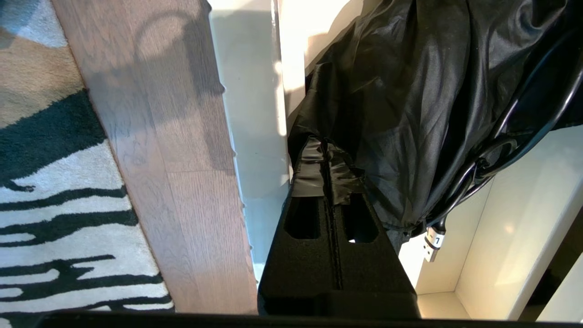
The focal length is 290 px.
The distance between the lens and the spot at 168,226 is 0.625 m.
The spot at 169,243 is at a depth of 0.650 m.
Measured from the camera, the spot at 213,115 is 0.517 m away.
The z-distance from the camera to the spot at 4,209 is 0.554 m.
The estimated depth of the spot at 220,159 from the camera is 0.562 m.
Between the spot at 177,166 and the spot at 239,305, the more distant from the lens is the spot at 239,305.
